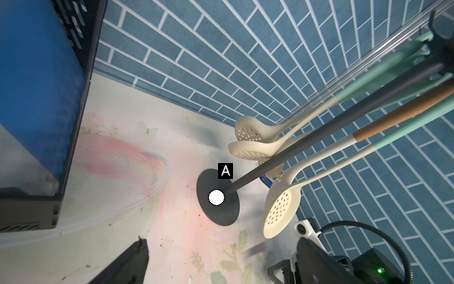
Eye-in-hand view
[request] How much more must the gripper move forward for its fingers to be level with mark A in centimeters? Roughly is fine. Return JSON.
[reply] {"result_cm": 24}
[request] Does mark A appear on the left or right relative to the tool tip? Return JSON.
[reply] {"result": "left"}
